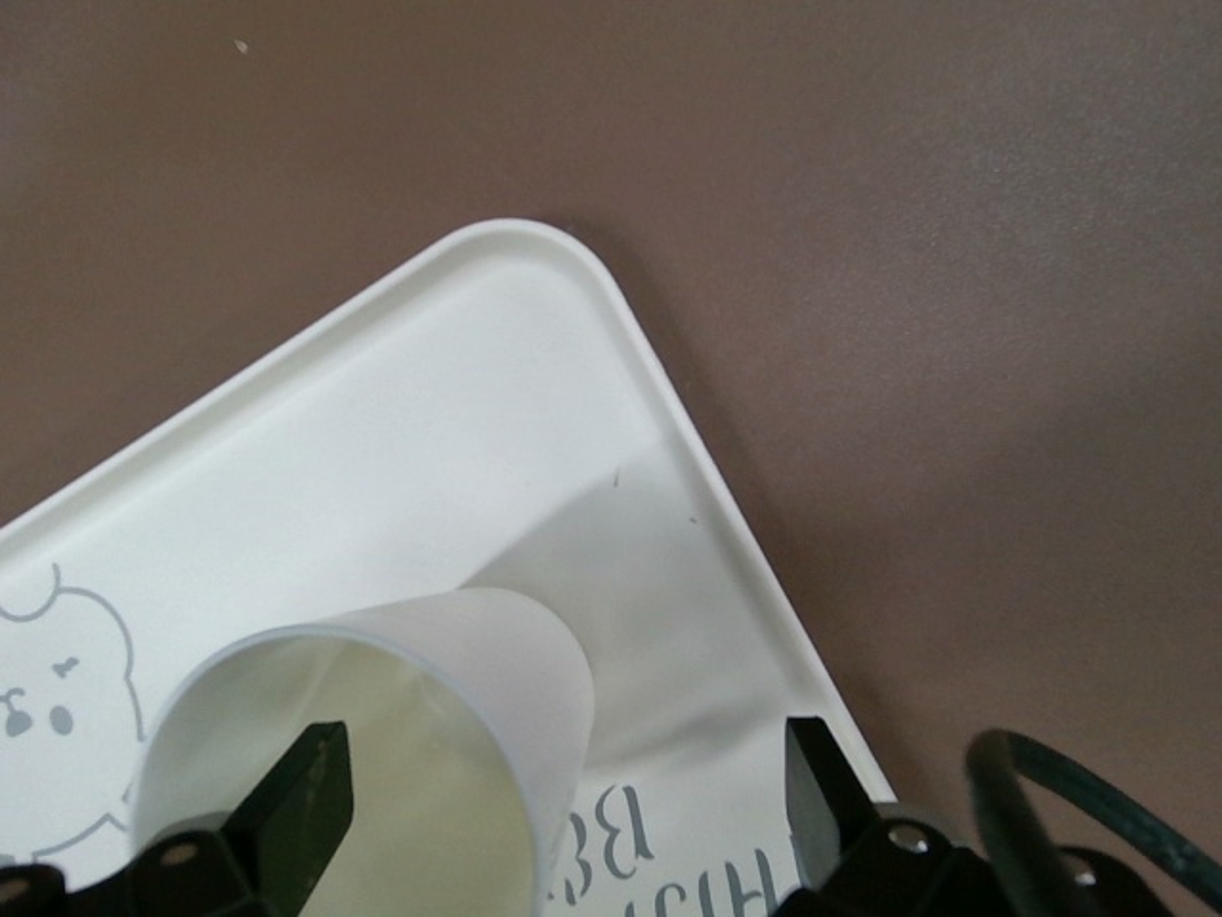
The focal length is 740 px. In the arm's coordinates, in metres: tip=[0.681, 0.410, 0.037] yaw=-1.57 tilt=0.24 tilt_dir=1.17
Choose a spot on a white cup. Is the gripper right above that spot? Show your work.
White cup: pixel (461, 688)
Spot straight below the gripper: (566, 730)
Offset right in the picture ≈ -0.008 m
Offset up in the picture ≈ 0.020 m
Picture right, in the arm's axes = (cos(yaw), sin(yaw)) = (cos(-1.57), sin(-1.57)) = (0.001, -1.000)
Picture up, in the arm's axes = (-sin(yaw), cos(yaw)) = (1.000, 0.001)
Move = offset right × picture right + offset up × picture up = -0.008 × (0.001, -1.000) + 0.020 × (1.000, 0.001) = (0.020, 0.008) m
Target = tip + move = (0.681, 0.410) + (0.020, 0.008) = (0.701, 0.418) m
Distance to move = √(0.020² + 0.008²) = 0.022 m
Lined up (within 0.02 m)? 0.022 ≥ 0.02, so no
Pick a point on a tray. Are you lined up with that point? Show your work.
Tray: pixel (478, 425)
Spot straight below the gripper: (566, 730)
Offset right in the picture ≈ -0.033 m
Offset up in the picture ≈ 0.069 m
Picture right, in the arm's axes = (cos(yaw), sin(yaw)) = (cos(-1.57), sin(-1.57)) = (0.001, -1.000)
Picture up, in the arm's axes = (-sin(yaw), cos(yaw)) = (1.000, 0.001)
Move = offset right × picture right + offset up × picture up = -0.033 × (0.001, -1.000) + 0.069 × (1.000, 0.001) = (0.069, 0.033) m
Target = tip + move = (0.681, 0.410) + (0.069, 0.033) = (0.750, 0.443) m
Distance to move = √(0.069² + 0.033²) = 0.076 m
Lined up (within 0.02 m)? 0.076 ≥ 0.02, so no
